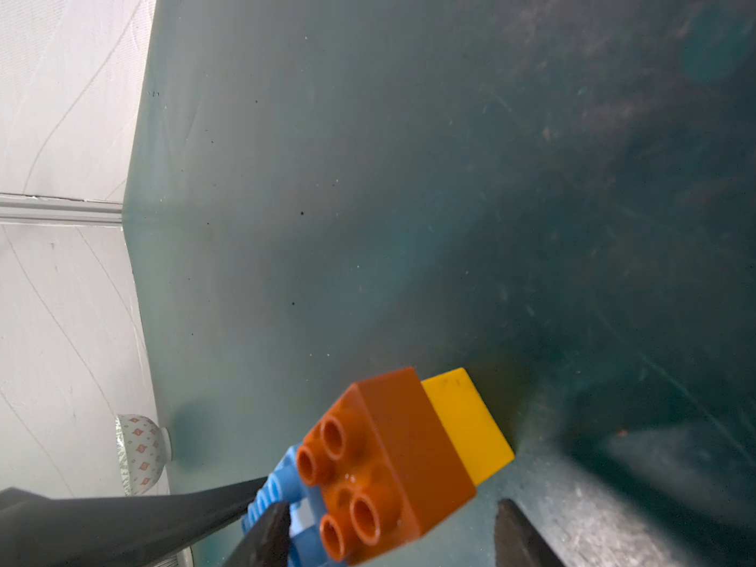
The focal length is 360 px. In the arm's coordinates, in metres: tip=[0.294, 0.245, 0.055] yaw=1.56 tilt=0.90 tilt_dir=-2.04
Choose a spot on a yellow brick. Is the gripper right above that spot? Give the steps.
Yellow brick: pixel (467, 426)
Going straight down, the gripper lands at: (382, 525)
Error right in the picture: about 0.002 m
Error up in the picture: about 0.017 m
Picture right, in the arm's axes = (cos(yaw), sin(yaw)) = (cos(1.56), sin(1.56)) = (0.011, 1.000)
Picture up, in the arm's axes = (-sin(yaw), cos(yaw)) = (-1.000, 0.011)
Move = error right * picture right + error up * picture up = 0.002 * (0.011, 1.000) + 0.017 * (-1.000, 0.011) = (-0.017, 0.002) m
Goal = tip + move = (0.294, 0.245) + (-0.017, 0.002) = (0.277, 0.247) m
Distance to move = sqrt((-0.017)^2 + 0.002^2) = 0.017 m
Lined up (within 0.02 m)? 0.017 < 0.02, so yes
